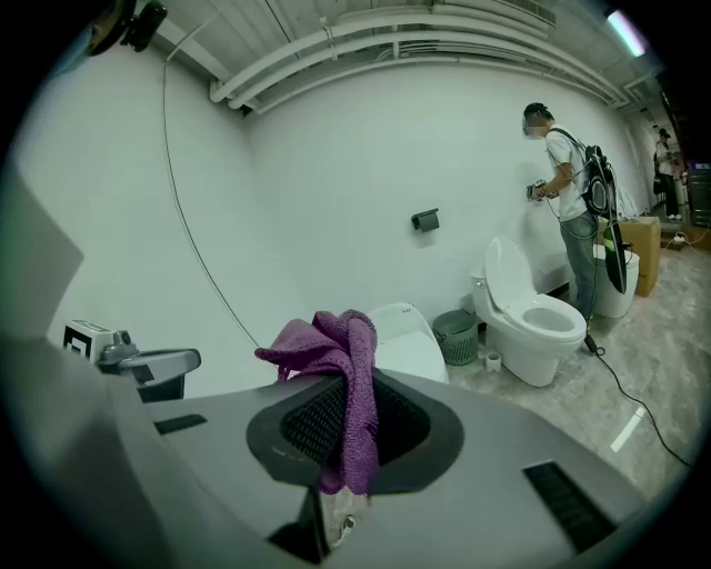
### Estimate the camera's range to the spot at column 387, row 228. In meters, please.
About 1.193 meters from the camera.

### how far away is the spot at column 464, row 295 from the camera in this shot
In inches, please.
It's 48.6 inches away.

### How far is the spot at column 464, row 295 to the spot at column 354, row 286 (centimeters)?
I get 90.3 centimeters.

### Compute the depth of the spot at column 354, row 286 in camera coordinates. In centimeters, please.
Roughly 131.2 centimeters from the viewpoint.

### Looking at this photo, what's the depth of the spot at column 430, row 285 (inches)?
The spot at column 430, row 285 sits about 49.2 inches away.

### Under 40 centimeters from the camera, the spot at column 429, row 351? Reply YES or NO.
NO

